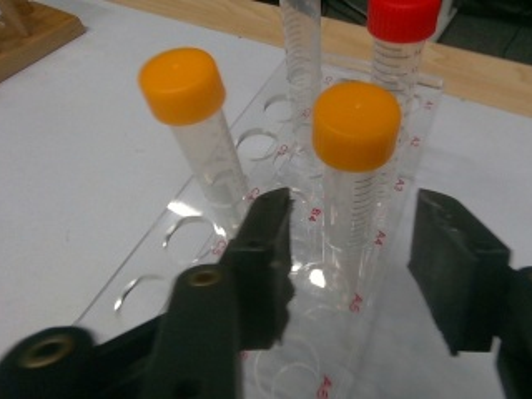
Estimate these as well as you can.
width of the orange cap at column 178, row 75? About 2.0 centimetres.
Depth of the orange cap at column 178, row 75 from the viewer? About 9.3 centimetres.
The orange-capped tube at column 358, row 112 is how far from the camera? About 8.3 centimetres.
